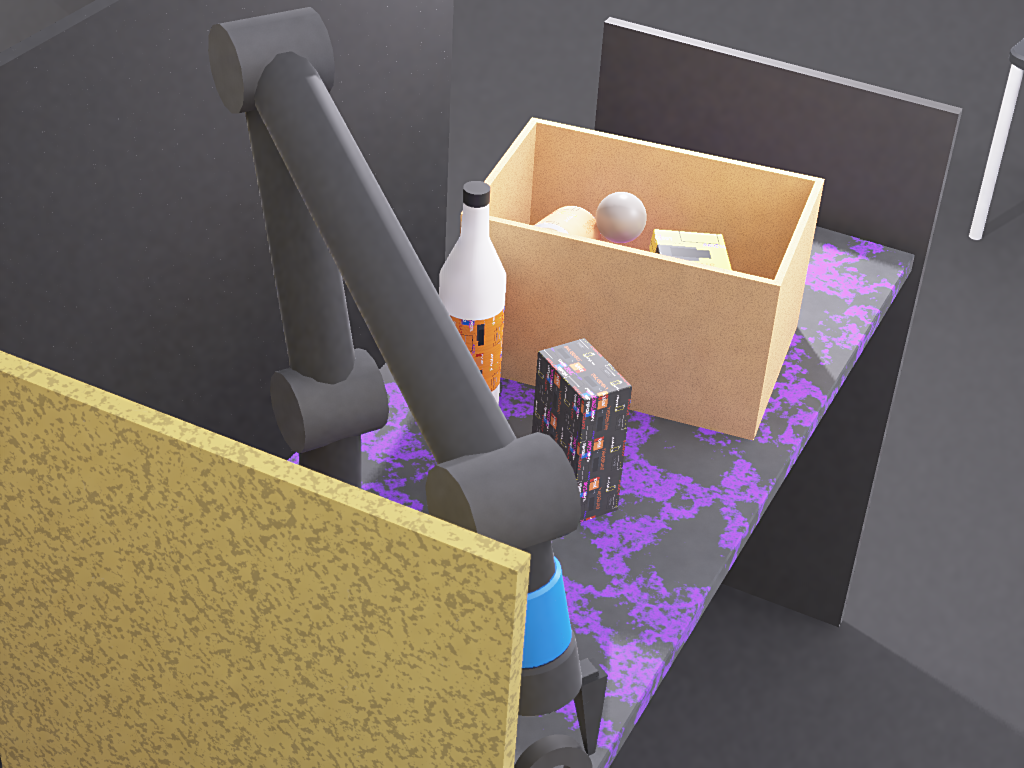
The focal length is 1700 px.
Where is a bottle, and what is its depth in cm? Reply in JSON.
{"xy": [476, 286], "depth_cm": 190.2}
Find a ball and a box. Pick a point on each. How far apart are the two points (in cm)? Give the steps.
Ball: pixel (621, 217), depth ≈ 205.8 cm
Box: pixel (584, 419), depth ≈ 179.1 cm
Offset across the image ≈ 24.6 cm
Depth offset = 205.8 - 179.1 = 26.7 cm
Total distance = √(offset across the image² + depth offset²) = √(24.6² + 26.7²) = 36.3 cm
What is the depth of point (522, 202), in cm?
219.5
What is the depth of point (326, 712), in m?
1.335
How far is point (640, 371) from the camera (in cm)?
201.7
